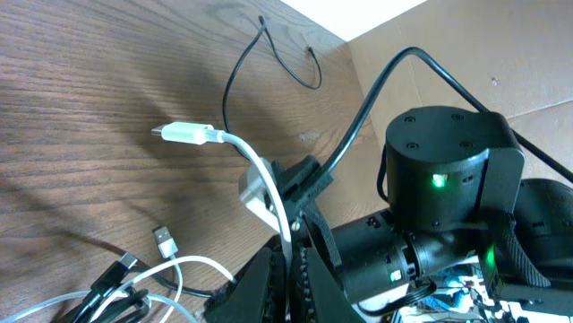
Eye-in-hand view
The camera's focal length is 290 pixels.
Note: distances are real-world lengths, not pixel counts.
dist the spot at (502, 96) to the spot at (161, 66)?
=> I'd say 35.2 inches.
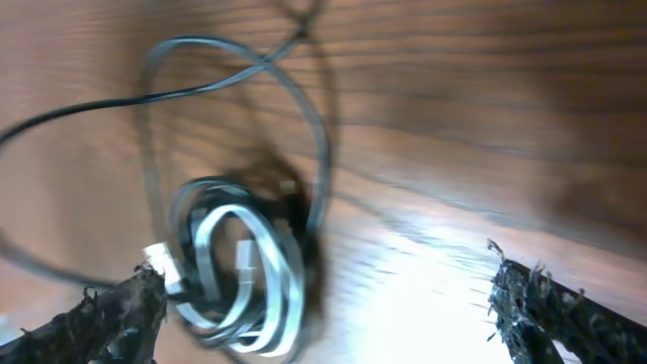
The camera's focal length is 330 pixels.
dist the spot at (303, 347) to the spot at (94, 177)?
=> I'd say 11.4 inches.
